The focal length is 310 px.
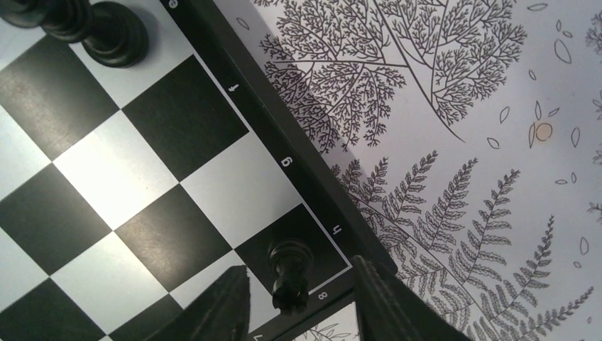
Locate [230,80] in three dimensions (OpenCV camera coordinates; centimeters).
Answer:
(-2.4, -3.1, 10.3)

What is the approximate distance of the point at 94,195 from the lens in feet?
0.358

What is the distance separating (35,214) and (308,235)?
0.100m

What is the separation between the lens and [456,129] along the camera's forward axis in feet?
0.414

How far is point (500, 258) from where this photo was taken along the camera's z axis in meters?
0.138

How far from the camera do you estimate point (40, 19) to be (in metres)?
0.065

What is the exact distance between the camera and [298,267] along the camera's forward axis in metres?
0.106

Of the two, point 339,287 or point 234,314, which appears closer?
point 234,314

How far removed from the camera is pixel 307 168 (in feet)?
0.360

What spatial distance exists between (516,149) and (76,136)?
172 mm

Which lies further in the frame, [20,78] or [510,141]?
[510,141]

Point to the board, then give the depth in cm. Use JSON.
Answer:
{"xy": [91, 184], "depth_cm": 10.8}

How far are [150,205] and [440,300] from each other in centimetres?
13.3

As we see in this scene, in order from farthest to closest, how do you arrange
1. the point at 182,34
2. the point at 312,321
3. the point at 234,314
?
the point at 312,321
the point at 182,34
the point at 234,314

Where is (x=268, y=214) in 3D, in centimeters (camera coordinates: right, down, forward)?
(-1.2, 1.5, 11.3)

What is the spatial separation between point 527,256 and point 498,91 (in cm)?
7.6

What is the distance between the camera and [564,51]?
12.1 centimetres

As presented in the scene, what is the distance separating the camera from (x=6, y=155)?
0.105 m
